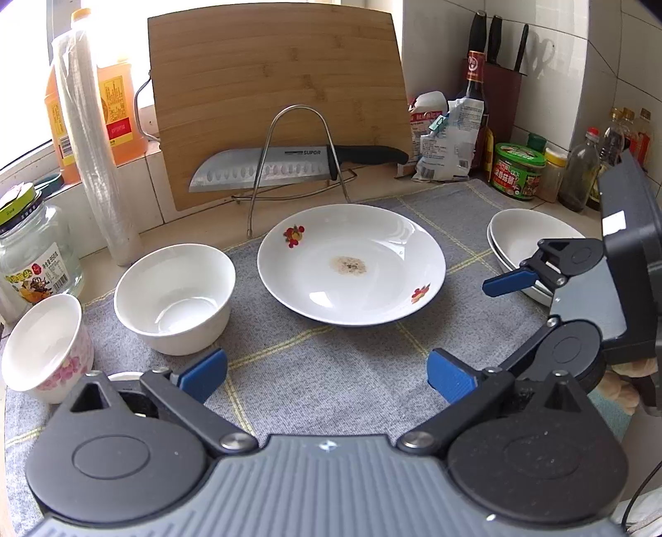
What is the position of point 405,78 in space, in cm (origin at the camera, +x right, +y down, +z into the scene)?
(13.9, -35.5, 46.0)

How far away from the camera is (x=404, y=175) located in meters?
0.497

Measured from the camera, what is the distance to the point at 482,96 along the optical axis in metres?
0.426

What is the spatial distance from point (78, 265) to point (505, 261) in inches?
19.95

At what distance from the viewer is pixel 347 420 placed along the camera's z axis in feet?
0.687

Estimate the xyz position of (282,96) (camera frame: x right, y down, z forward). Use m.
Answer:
(-0.055, -0.216, 0.324)

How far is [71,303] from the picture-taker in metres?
0.211

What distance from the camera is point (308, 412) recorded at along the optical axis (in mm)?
215

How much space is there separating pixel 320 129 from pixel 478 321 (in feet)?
0.943

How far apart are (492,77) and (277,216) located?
18.32 inches

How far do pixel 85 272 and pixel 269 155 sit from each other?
0.290 m

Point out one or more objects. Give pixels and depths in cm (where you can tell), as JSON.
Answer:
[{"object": "plain white bowl", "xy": [173, 298], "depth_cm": 26.7}, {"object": "glass jar", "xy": [33, 252]}, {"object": "pink-flowered bowl", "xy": [45, 355]}, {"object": "bamboo cutting board", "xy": [273, 95], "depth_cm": 31.8}, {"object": "white plate", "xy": [351, 264], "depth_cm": 31.8}, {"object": "large knife", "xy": [289, 163], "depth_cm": 35.2}]

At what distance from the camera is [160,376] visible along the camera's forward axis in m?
0.087

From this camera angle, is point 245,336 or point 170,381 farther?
point 245,336

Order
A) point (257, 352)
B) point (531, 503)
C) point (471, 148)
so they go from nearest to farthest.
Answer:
point (531, 503), point (257, 352), point (471, 148)

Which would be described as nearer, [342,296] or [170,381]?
[170,381]

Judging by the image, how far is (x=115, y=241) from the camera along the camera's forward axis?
1.014 ft

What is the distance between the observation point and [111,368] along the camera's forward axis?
0.217 metres
